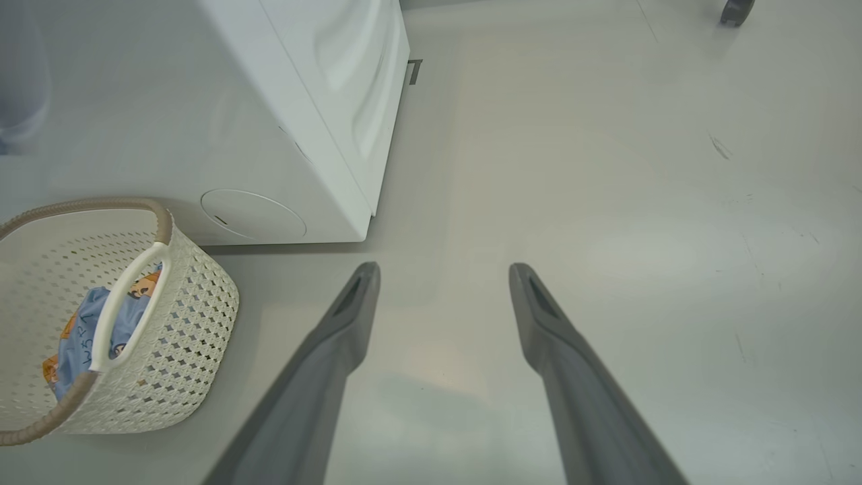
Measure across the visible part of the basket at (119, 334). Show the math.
Physical size ≈ 23.8 cm
Edges: (119, 198), (119, 432)
Apparent size = 432 - 198 = 234 px
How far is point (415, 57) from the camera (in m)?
0.719
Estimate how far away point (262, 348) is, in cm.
40.7
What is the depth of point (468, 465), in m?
0.300
